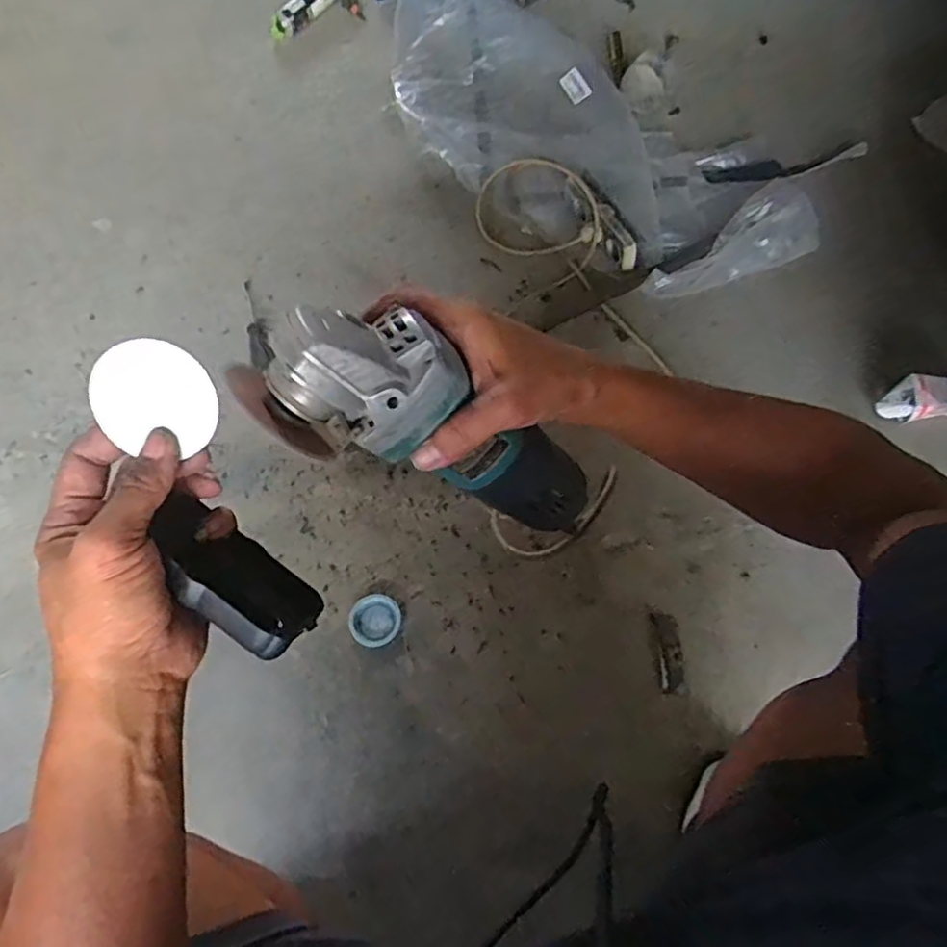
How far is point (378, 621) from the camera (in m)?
0.794
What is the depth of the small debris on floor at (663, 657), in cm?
75.4
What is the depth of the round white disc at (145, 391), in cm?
31.5
